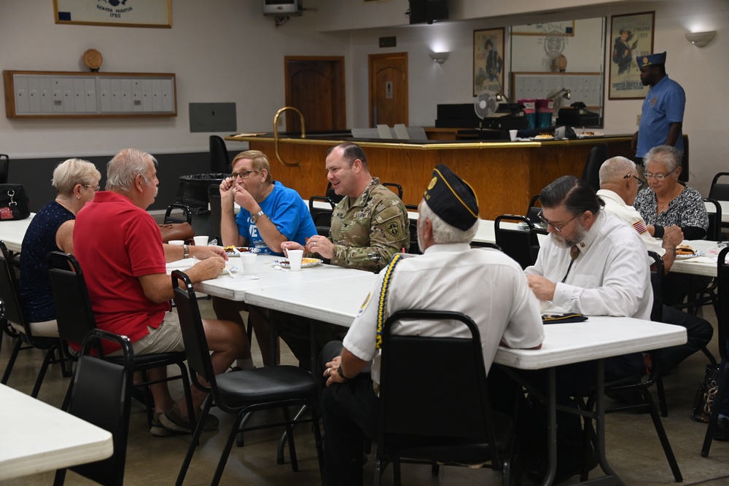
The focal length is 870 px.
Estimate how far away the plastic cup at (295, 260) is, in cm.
380.9
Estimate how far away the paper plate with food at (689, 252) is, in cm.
421.5
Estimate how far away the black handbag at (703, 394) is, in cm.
389.3
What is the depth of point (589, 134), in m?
9.10
